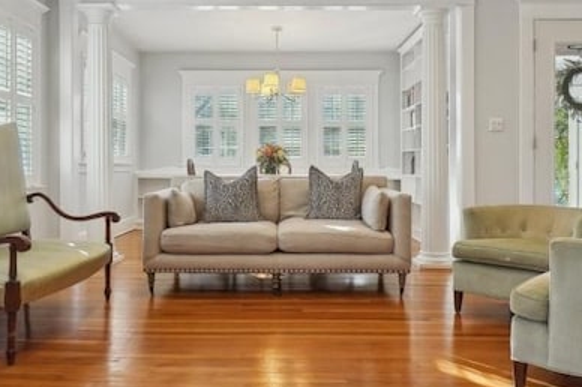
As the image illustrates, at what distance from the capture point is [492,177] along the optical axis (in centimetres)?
501

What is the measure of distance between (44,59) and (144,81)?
11.4 ft

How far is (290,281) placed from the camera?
4567 millimetres

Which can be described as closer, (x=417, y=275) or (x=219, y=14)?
(x=417, y=275)

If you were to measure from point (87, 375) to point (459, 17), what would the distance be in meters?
4.24

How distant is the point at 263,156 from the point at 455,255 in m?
2.73

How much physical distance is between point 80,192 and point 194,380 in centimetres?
309

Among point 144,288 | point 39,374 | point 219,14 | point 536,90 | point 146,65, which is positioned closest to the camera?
point 39,374

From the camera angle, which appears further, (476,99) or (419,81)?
(419,81)

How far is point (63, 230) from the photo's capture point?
5.02 meters

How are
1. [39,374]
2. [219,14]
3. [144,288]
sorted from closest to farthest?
[39,374] < [144,288] < [219,14]

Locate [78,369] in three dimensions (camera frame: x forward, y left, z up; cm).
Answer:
(256, 99, -82)

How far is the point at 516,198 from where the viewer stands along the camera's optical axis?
5004 mm

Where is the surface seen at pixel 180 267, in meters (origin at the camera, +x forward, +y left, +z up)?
(4.03, 0.80, -0.54)

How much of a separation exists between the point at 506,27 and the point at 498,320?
2.81 m

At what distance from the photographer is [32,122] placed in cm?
471

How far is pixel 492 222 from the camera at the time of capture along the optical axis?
370 cm

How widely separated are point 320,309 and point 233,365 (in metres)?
1.12

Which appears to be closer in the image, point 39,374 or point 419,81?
point 39,374

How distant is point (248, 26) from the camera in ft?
22.3

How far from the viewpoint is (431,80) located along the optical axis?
5.11 metres

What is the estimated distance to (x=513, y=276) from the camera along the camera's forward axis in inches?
130

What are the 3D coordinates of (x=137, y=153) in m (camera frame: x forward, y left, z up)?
(8.20, 2.29, 0.59)
